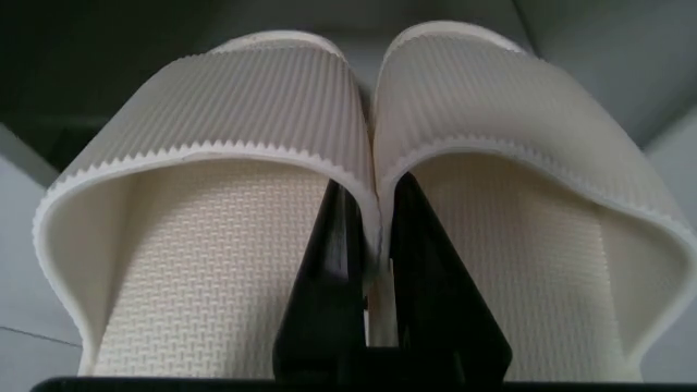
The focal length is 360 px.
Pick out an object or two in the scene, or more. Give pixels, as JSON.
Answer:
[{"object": "white slippers", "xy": [271, 218]}]

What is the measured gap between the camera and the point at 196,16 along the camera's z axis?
36.7 cm

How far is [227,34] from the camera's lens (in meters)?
0.380

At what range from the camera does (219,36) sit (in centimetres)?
38.2
